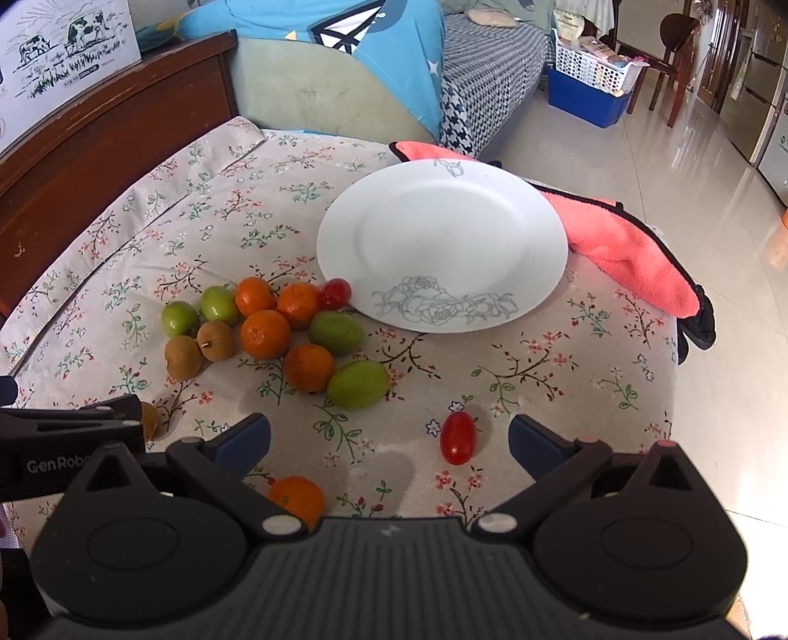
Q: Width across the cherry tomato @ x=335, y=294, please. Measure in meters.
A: 0.022 metres
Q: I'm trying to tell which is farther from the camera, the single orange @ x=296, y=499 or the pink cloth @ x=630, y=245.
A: the pink cloth
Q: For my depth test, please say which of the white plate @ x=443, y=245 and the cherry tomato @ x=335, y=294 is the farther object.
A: the white plate
